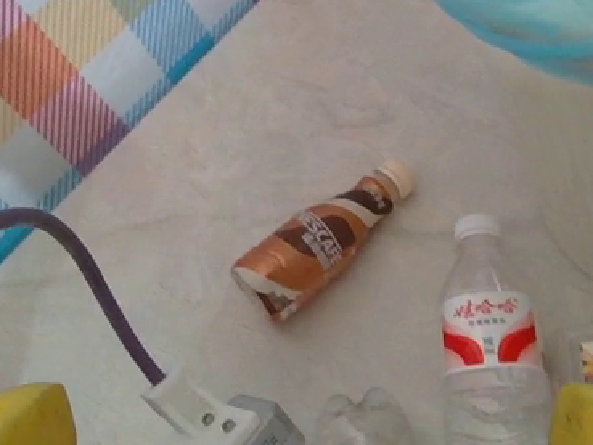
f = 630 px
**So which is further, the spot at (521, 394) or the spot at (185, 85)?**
The spot at (185, 85)

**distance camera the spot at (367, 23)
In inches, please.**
Around 27.7in

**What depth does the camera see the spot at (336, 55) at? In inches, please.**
Around 27.2in

